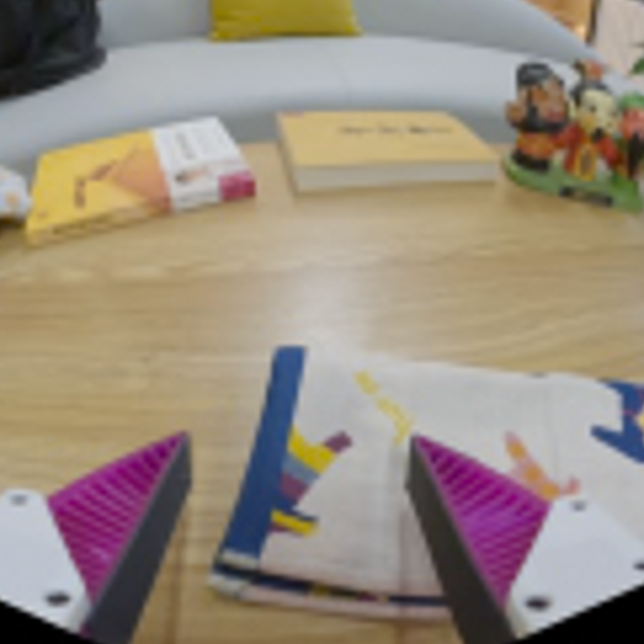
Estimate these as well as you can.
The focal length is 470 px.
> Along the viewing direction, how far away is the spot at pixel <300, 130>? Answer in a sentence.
The distance between the lens and the spot at pixel <300, 130> is 43.5 centimeters.
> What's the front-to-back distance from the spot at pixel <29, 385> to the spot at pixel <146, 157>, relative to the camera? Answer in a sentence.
The range offset of the spot at pixel <146, 157> beyond the spot at pixel <29, 385> is 16.2 centimeters.
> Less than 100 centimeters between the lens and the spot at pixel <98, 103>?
Yep.
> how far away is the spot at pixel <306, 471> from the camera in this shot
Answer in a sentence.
From the viewpoint of this photo, the spot at pixel <306, 471> is 21.8 centimeters away.
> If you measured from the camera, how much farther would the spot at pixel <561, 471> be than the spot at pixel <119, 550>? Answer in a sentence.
How much farther the spot at pixel <561, 471> is than the spot at pixel <119, 550> from the camera: 12.5 centimeters.
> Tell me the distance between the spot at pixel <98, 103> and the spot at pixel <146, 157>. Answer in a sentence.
The segment joining the spot at pixel <98, 103> and the spot at pixel <146, 157> has a length of 43.5 centimeters.
